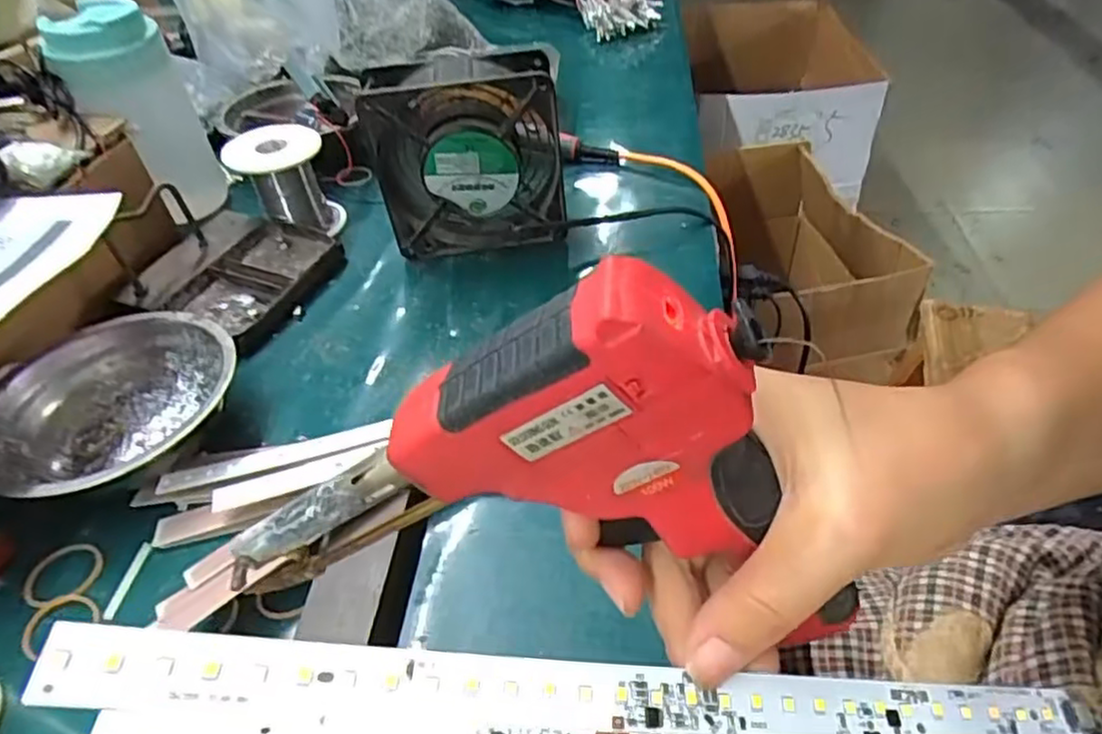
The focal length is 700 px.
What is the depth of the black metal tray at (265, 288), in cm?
46.9
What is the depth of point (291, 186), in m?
0.486
